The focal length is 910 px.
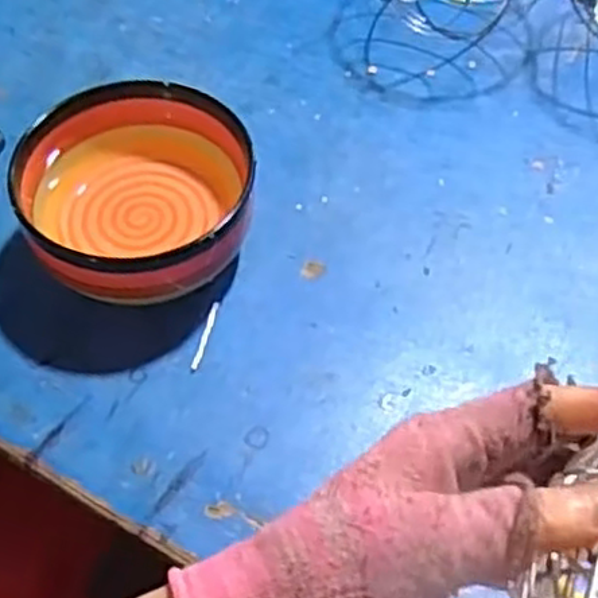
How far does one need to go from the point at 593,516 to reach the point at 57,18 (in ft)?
2.014

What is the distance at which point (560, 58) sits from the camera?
0.712 metres

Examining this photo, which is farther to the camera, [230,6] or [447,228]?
[230,6]

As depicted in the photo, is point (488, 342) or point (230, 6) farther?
point (230, 6)

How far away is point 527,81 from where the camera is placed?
2.284 ft

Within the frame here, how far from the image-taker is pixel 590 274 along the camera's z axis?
59.6cm

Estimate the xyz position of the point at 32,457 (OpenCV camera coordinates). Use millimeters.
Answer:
(-155, 92, 515)

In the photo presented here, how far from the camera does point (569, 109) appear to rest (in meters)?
0.680

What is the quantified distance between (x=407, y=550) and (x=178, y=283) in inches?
12.28

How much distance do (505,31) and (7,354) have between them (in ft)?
1.469

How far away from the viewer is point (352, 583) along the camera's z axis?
0.265 m

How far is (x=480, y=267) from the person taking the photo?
59.9 centimetres

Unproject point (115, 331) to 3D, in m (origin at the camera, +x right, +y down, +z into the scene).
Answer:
(-0.115, 0.021, 0.560)

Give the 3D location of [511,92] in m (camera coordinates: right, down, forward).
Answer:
(0.155, -0.151, 0.690)

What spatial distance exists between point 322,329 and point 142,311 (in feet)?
0.374

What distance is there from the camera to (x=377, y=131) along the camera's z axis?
2.188 ft

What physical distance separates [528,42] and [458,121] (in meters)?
0.102

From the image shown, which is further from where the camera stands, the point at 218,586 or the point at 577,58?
the point at 577,58

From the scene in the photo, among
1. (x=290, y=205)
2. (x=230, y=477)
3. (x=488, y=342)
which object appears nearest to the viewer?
(x=230, y=477)

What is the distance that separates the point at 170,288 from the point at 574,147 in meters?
0.307

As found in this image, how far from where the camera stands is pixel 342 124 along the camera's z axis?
67.2 centimetres

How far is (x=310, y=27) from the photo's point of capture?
2.396 feet

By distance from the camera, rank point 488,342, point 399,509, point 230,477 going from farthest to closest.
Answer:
point 488,342 → point 230,477 → point 399,509
